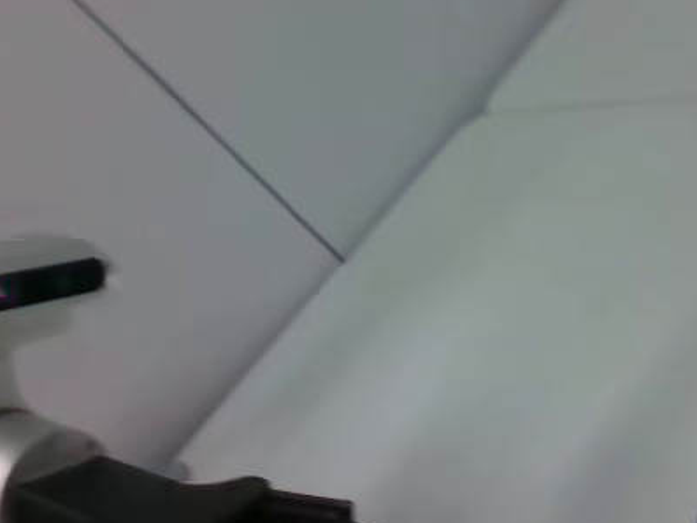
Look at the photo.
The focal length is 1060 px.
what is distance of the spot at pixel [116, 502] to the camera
The distance between the lens and the spot at pixel [116, 502] is 0.454 meters.
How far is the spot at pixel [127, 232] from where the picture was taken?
The estimated depth of the spot at pixel [127, 232] from the camera is 0.858 meters.
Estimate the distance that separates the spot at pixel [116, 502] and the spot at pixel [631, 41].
The distance of the spot at pixel [116, 502] from the spot at pixel [631, 41] is about 0.540 meters.
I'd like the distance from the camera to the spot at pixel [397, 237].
The distance between the lens and the spot at pixel [397, 237] is 0.872 meters.
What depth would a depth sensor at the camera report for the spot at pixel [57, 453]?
The spot at pixel [57, 453] is at a depth of 0.501 meters.
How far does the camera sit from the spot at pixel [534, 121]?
The photo places the spot at pixel [534, 121] at a depth of 0.831 meters.
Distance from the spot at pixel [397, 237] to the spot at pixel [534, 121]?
The distance of the spot at pixel [534, 121] from the spot at pixel [397, 237] is about 0.146 meters.
